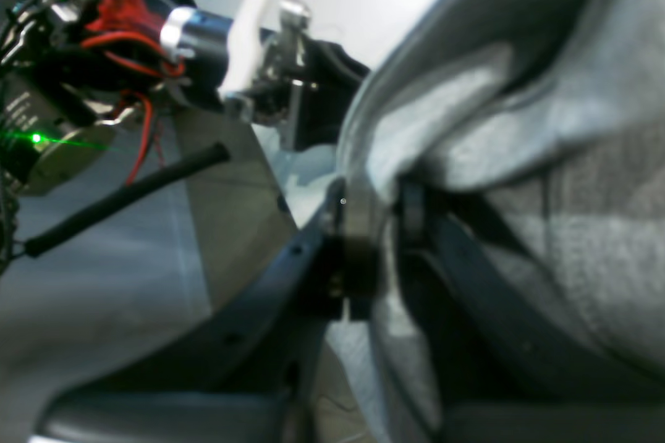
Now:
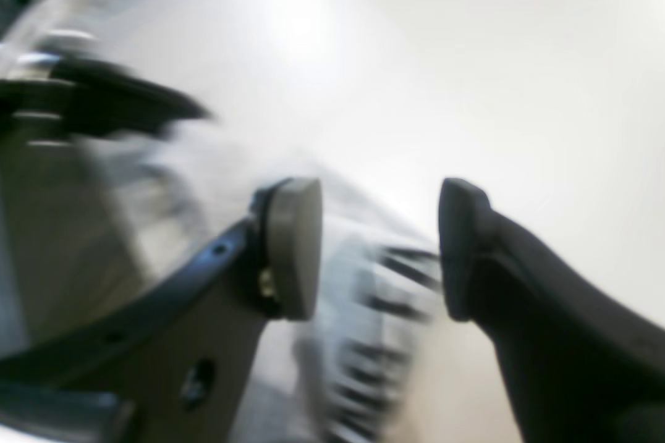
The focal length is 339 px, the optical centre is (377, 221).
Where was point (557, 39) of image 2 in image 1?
out of view
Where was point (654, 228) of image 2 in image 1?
out of view
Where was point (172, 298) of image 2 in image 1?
on the gripper
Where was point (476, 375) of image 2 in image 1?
out of view
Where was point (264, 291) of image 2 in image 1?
on the gripper
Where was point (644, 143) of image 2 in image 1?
out of view
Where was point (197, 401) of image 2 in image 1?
on the gripper
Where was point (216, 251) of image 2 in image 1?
on the gripper
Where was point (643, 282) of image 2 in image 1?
out of view
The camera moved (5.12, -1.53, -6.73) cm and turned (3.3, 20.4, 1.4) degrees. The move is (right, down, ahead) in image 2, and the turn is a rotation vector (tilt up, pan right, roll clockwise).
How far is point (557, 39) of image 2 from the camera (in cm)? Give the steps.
Same point in image 1: out of view, so can't triangulate
Estimated depth ≈ 26.7 cm
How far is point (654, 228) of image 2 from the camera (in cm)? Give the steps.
Same point in image 1: out of view, so can't triangulate
Estimated depth ≈ 20.9 cm
